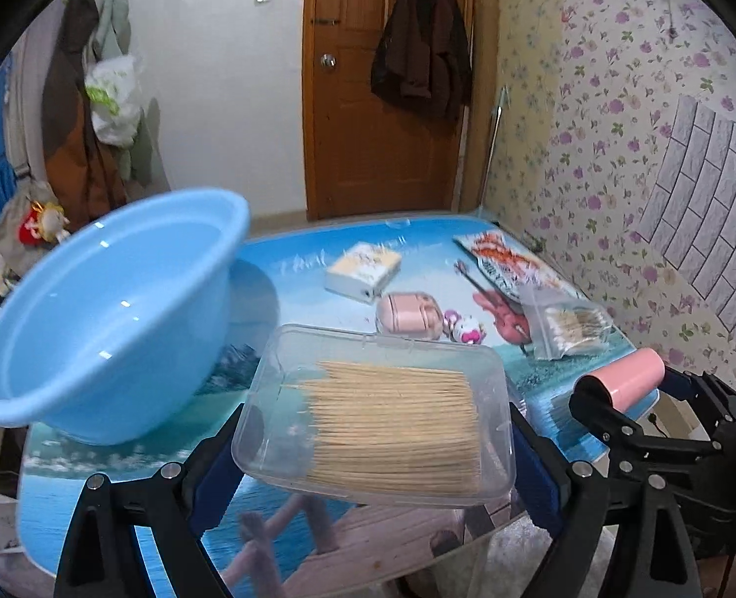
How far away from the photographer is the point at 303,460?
0.263 feet

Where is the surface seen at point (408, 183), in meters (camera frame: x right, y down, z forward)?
(0.228, -0.671, 1.662)

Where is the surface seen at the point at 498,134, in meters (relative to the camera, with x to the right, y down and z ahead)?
(0.690, -0.897, 1.351)

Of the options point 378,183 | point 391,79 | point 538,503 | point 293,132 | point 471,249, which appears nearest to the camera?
point 538,503

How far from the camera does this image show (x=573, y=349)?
0.646 feet

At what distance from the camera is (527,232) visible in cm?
135.1

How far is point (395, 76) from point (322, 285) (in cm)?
133.9

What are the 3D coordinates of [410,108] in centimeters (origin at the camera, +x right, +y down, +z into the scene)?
(21.3, -100.5, 135.4)

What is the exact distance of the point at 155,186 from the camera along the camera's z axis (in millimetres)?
1207

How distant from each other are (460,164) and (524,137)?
504mm

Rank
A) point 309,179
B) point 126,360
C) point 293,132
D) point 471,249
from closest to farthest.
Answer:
point 126,360, point 471,249, point 293,132, point 309,179

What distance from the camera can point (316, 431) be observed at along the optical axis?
8.7 centimetres

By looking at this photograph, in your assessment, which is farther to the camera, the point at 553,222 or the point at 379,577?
the point at 553,222

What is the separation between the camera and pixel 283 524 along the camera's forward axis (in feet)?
0.380

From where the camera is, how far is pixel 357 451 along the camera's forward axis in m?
0.082

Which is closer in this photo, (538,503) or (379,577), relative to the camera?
(538,503)

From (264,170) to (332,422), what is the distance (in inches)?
61.74

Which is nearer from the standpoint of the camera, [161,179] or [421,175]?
[161,179]

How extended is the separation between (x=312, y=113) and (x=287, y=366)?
4.988 feet

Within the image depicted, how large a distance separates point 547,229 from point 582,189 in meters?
0.286

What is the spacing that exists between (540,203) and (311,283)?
4.429ft

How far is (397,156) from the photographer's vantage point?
1540 mm

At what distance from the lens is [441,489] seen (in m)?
0.074
